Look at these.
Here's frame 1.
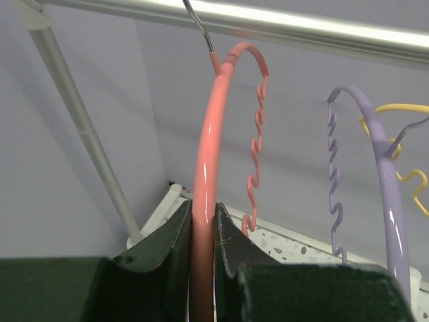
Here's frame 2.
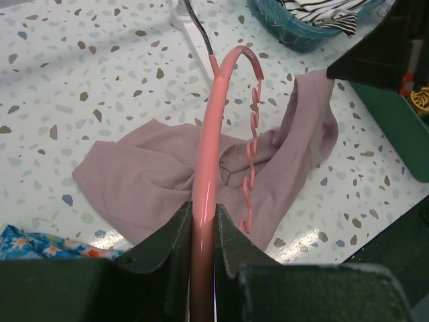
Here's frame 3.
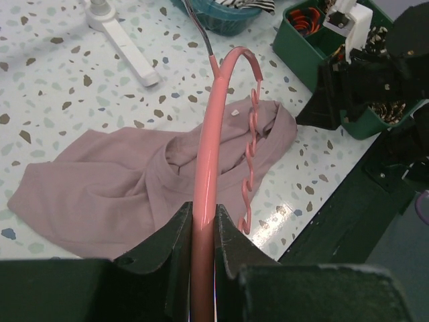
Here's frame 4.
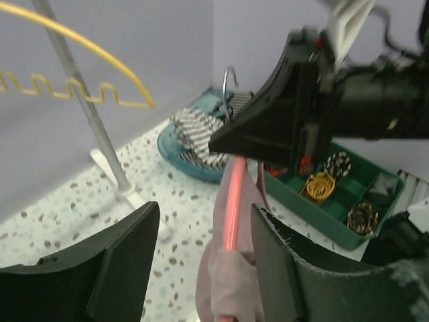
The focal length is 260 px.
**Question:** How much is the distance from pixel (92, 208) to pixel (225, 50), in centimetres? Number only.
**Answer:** 69.0

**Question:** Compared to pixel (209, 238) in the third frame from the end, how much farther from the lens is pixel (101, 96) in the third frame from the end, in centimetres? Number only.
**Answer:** 34.4

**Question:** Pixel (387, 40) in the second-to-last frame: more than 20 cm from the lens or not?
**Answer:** Yes.

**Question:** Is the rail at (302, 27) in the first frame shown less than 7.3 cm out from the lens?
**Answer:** No.

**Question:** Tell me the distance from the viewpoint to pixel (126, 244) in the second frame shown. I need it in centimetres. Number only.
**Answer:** 38.5

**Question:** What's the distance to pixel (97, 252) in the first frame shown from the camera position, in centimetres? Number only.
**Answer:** 57.4

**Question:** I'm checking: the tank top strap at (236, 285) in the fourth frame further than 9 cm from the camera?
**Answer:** Yes.

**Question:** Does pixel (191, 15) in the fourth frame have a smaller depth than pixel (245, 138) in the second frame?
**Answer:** No.

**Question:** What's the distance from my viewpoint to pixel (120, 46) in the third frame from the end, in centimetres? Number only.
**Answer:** 49.6

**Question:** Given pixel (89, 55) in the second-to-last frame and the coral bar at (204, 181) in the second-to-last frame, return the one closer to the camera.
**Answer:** coral bar at (204, 181) in the second-to-last frame

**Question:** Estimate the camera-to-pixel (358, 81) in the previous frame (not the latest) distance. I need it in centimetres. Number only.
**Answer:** 34.5

